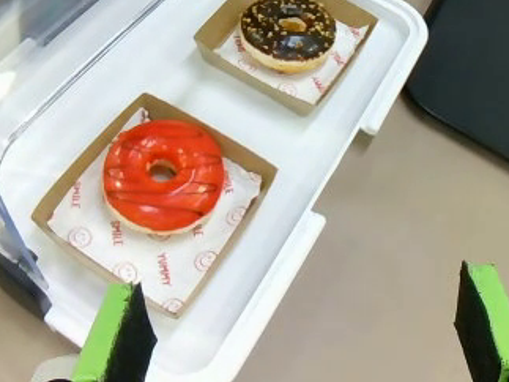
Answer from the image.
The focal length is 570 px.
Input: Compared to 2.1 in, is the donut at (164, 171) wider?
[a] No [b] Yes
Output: b
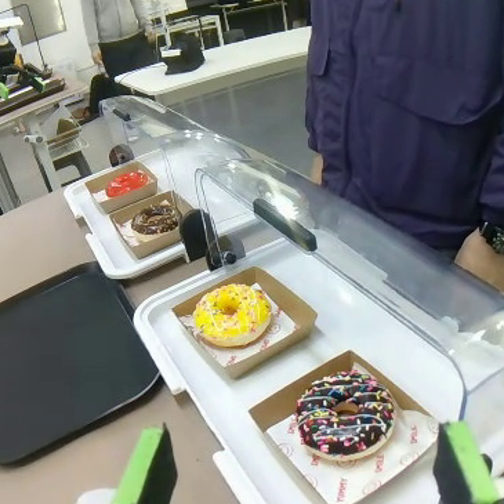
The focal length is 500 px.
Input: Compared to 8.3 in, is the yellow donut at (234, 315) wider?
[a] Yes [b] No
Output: b
